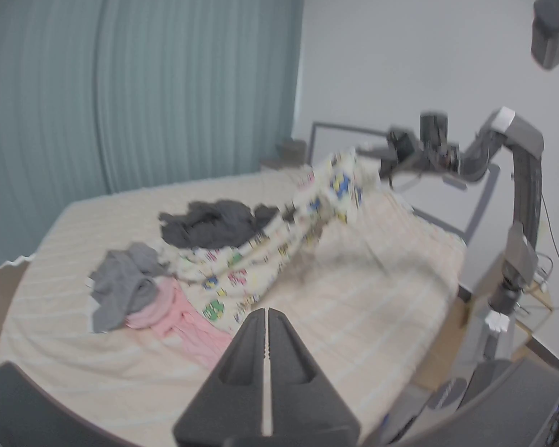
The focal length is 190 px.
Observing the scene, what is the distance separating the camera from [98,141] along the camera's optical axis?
33.07 inches

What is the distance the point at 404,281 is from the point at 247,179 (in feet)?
3.698

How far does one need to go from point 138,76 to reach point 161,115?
0.326 metres

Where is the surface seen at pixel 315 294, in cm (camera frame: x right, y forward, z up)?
(10.1, 49.8, -19.6)

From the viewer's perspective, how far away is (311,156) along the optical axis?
1725 millimetres

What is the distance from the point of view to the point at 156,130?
1.070 meters

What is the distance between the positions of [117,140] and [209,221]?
106.2 centimetres

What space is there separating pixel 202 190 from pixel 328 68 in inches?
58.34

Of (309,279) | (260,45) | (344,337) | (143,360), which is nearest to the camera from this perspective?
(143,360)

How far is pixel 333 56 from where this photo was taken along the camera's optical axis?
3.967 ft

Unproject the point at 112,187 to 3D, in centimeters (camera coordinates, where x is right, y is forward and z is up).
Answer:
(-120.4, 102.7, 25.4)

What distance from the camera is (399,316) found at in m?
0.440

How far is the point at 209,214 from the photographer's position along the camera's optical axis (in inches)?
25.15

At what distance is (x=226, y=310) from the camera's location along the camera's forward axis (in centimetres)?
37.1

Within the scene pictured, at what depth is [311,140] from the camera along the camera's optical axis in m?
1.673

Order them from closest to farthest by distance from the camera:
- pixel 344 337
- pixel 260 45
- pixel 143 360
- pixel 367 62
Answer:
pixel 143 360, pixel 344 337, pixel 367 62, pixel 260 45

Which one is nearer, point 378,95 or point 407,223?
point 407,223

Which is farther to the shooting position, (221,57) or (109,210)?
(221,57)

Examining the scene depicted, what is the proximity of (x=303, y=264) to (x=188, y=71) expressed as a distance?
148.2cm

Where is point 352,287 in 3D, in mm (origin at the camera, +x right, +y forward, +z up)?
(218, 528, -192)

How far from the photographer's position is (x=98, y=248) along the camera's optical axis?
20.21 inches

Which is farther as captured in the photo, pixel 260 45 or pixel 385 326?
pixel 260 45

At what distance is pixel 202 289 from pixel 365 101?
1.539m
